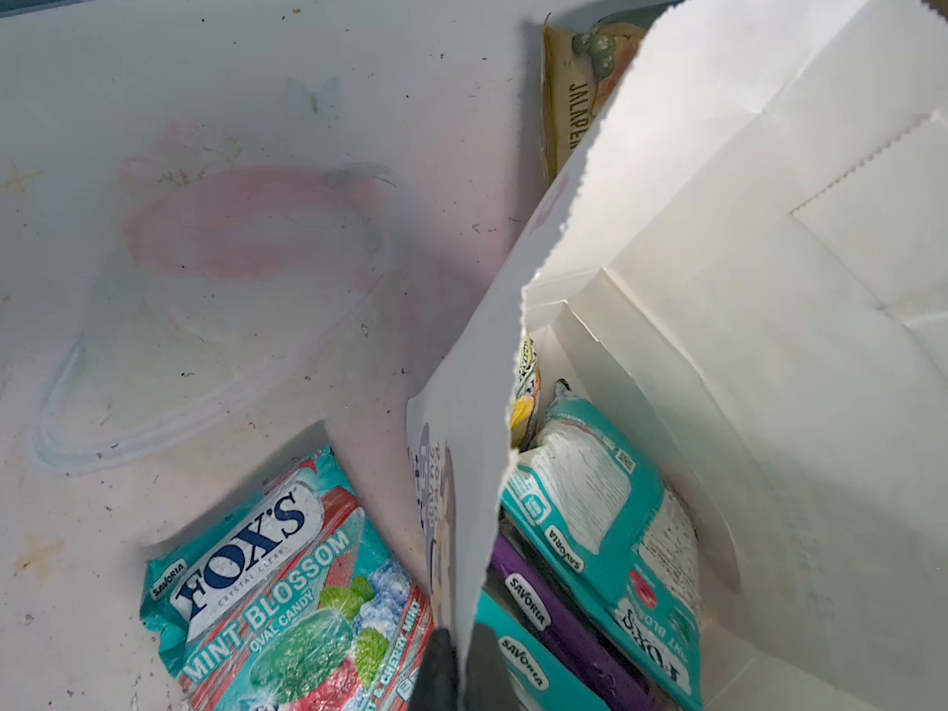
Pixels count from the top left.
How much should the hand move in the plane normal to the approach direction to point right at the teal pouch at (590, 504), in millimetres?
71 mm to the right; 102 mm down.

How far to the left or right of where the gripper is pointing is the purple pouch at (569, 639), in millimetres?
55 mm to the right.

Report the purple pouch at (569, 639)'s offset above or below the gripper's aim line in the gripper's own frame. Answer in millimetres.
140 mm down.

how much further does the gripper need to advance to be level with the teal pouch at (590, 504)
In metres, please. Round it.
Around 0.14 m.

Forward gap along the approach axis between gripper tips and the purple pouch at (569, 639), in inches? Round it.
Around 4 in.

